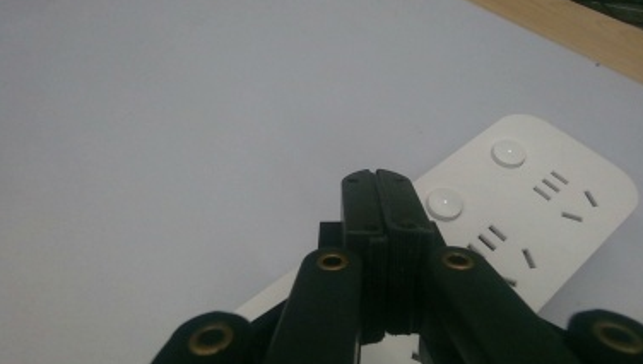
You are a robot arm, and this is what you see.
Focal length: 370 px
<question>How much further from the camera does pixel <12, 60> appear to be than pixel <520, 110>? Give it in mm.</question>
<answer>About 59 millimeters.</answer>
<question>Is it pixel <142, 70> or pixel <520, 334> that's farther from the camera?</question>
<answer>Pixel <142, 70>.</answer>
<question>distance camera pixel <378, 72>
Give it in mm.</question>
<answer>About 257 millimeters.</answer>
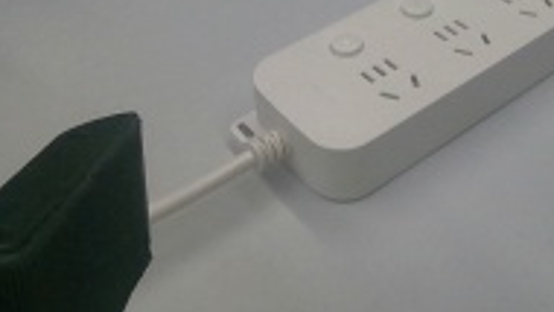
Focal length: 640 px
<question>How much further from the camera does pixel <155, 94> appear to be than pixel <549, 281>? Give it in mm.</question>
<answer>About 86 millimeters.</answer>
<question>Is it pixel <42, 126> or pixel <313, 115> that's farther from the camera?</question>
<answer>Pixel <42, 126>.</answer>
<question>distance camera pixel <179, 62>
Give it in mm.</question>
<answer>About 329 millimeters.</answer>
